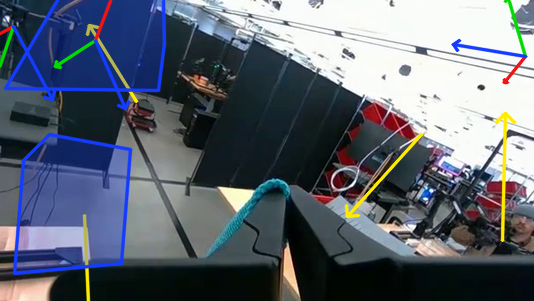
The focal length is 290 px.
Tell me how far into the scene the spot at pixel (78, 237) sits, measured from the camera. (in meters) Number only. 0.82
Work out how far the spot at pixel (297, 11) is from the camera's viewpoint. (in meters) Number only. 4.44
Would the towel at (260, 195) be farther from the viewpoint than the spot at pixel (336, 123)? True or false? false
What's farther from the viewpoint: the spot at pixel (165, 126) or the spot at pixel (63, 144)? spot at pixel (165, 126)
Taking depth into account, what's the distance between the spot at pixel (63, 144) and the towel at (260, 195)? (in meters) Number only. 3.03
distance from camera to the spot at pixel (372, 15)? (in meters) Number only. 3.64
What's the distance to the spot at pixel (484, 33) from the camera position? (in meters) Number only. 2.76
